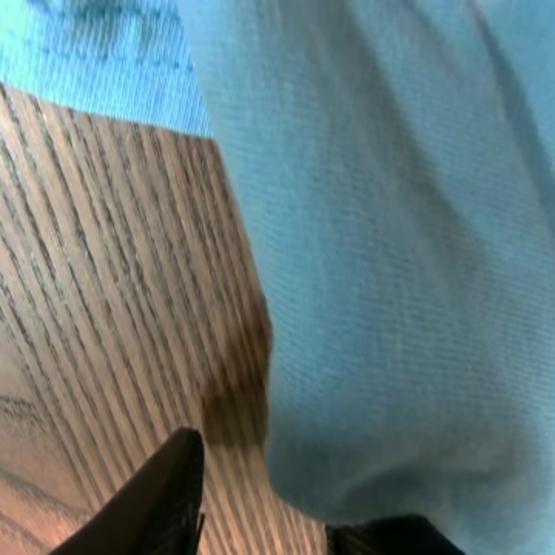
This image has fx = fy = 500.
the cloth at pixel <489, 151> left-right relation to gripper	Right
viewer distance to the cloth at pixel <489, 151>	3 inches
